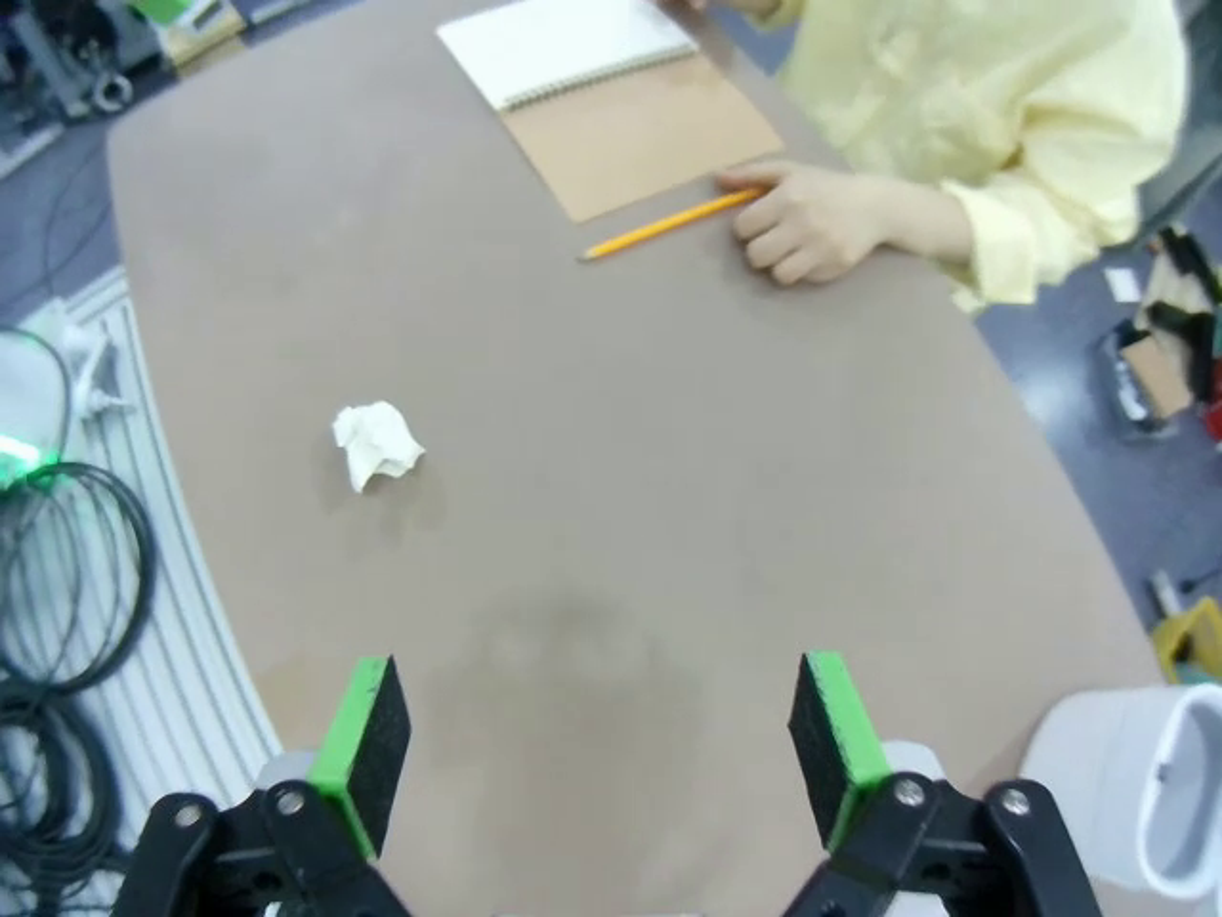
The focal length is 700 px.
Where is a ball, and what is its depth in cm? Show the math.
Location: (379, 444)
Endpoints: (364, 406), (391, 475)
Span in the image = √((391 − 364)² + (475 − 406)²) = 74 px
Actual span ≈ 4.7 cm
Distance = focal length × actual span ÷ span in the image = 700 × 4.7 ÷ 74 = 44.5 cm
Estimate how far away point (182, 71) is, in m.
1.423
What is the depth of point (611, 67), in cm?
54.4
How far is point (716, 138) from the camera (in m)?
0.536
